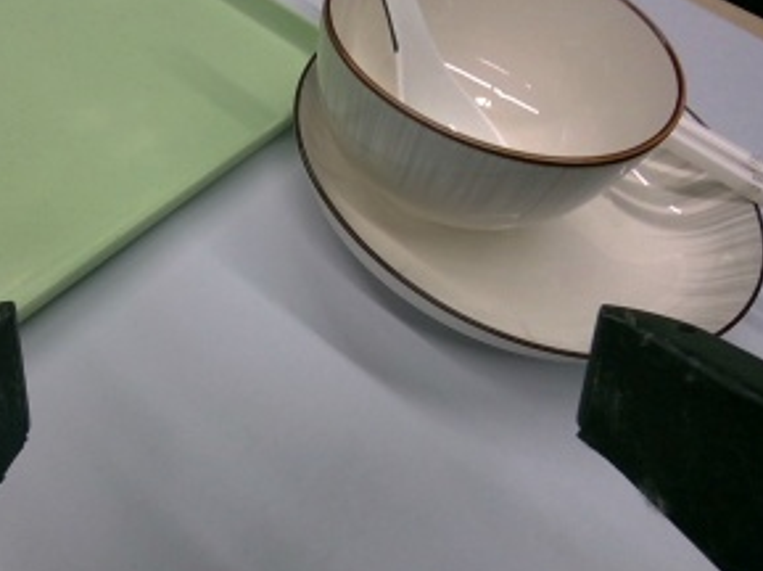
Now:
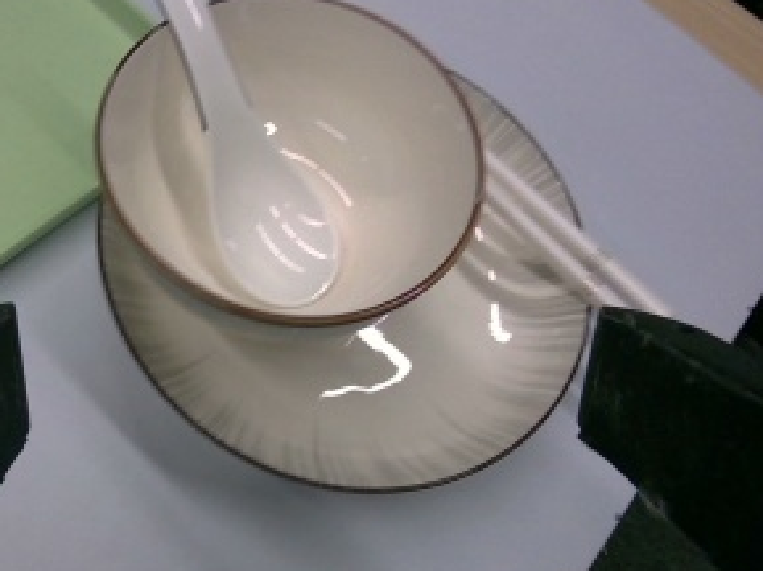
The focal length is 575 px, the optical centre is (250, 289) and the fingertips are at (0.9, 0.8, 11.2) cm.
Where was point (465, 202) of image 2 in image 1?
[667, 102]
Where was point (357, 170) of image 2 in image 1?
[525, 96]
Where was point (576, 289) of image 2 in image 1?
[742, 191]
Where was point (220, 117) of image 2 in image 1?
[408, 39]
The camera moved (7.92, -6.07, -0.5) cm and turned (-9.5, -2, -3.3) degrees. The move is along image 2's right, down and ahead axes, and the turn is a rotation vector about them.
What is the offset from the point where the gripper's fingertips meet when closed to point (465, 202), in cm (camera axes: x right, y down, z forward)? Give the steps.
In image 1: (667, 102)
Lens distortion: small
Without the rotation = (667, 102) rotated by (9.5, 2, 3.3) degrees = (743, 11)
Disparity in x = 743 - 465 = 278 px
Pixels from centre = 743 - 250 = 493 px
Depth = (focal length * move right - pixels from centre * move ahead) / disparity = (575 * 7.92 - 493 * (-0.5)) / 278 = (4554 - (-246.5)) / 278 = 4800.5 / 278 = 17.3 cm
Right of the camera = (x - centre x) * depth / focal length = (465 - 250) * 17.3 / 575 = 6.5 cm
Down from the camera = (y - centre y) * depth / focal length = (202 - 289) * 17.3 / 575 = -2.6 cm
Offset = (right, down, depth) - fingertips = (6.5, -2.6, 17.3) - (0.9, 0.8, 11.2) = (5.6, -3.4, 6.1) cm
Between the fingers? no
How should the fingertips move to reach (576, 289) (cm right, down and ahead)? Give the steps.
In image 1: (742, 191)
Lens distortion: small
Without the rotation = (742, 191) rotated by (9.5, 2, 3.3) degrees = (807, 116)
Disparity in x = 807 - 576 = 231 px
Pixels from centre = 807 - 250 = 557 px
Depth = (focal length * move right - pixels from centre * move ahead) / disparity = (575 * 7.92 - 557 * (-0.5)) / 231 = (4554 - (-278.5)) / 231 = 4832.5 / 231 = 20.9 cm
Right of the camera = (x - centre x) * depth / focal length = (576 - 250) * 20.9 / 575 = 11.8 cm
Down from the camera = (y - centre y) * depth / focal length = (289 - 289) * 20.9 / 575 = 0.0 cm
Offset = (right, down, depth) - fingertips = (11.8, 0.0, 20.9) - (0.9, 0.8, 11.2) = (10.9, -0.8, 9.7) cm
Between the fingers? no
